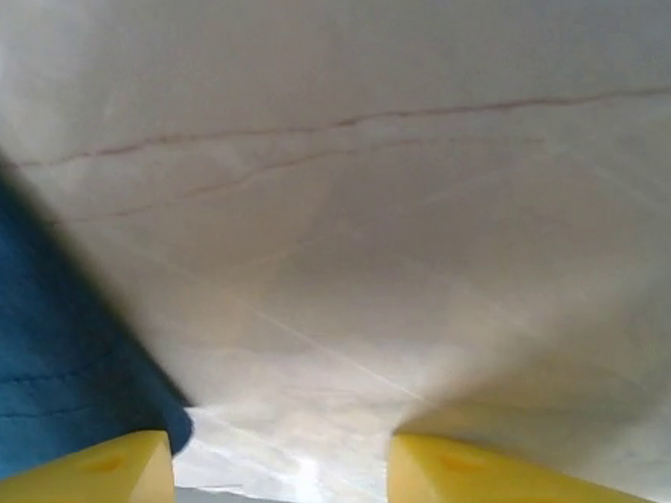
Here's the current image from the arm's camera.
Let me check the distance from the surface at (91, 440) to the surface at (134, 261).
A) 15mm
B) 24mm
C) 40mm
D) 66mm
C

How far away does the surface at (82, 195) sit from the point where this was shot?
A) 108mm
B) 61mm
B

depth check: the surface at (267, 204) vs the surface at (108, 317), which is farther
A) the surface at (267, 204)
B) the surface at (108, 317)
B

How far does the camera sit from the surface at (134, 261)?
A) 35mm
B) 69mm
B

how far away is the surface at (31, 147) from the camera in this shot
A) 57mm
B) 91mm
A

Taking depth into account, what's the distance between the surface at (267, 204) and the surface at (31, 147)?
A) 48mm
B) 6mm
C) 12mm
D) 24mm
D

